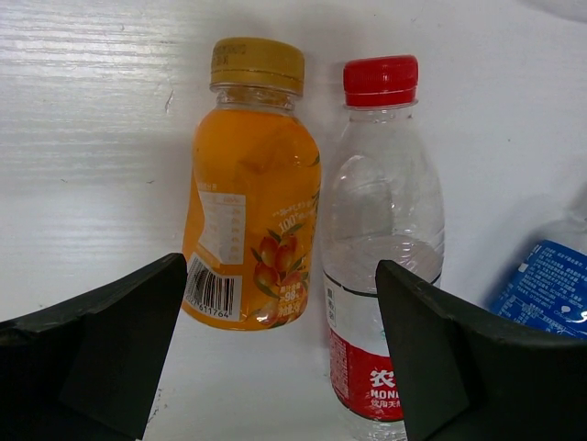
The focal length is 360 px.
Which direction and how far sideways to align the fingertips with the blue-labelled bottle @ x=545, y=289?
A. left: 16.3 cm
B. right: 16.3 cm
B. right: 16.3 cm
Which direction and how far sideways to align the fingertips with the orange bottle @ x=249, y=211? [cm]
left: 1.1 cm
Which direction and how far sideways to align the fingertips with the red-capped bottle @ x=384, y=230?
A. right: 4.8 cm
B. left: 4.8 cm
A. right: 4.8 cm
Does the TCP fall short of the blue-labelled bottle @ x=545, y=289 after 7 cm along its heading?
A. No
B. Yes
A. No
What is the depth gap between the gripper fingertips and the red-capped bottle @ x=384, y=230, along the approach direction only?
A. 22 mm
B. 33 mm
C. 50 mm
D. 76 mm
A. 22 mm
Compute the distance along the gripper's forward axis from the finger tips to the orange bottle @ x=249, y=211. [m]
0.008 m
